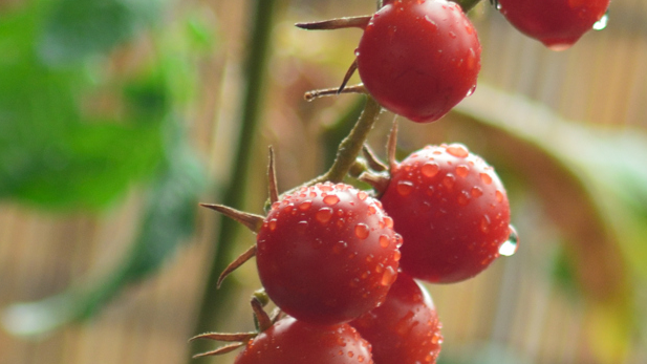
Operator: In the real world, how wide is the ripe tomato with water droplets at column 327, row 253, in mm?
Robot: 25
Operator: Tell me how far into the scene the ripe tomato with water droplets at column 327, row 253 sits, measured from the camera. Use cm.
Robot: 24.8
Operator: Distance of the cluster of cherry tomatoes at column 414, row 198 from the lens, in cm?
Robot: 27.2
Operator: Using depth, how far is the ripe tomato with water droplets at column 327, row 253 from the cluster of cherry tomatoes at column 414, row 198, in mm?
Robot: 29
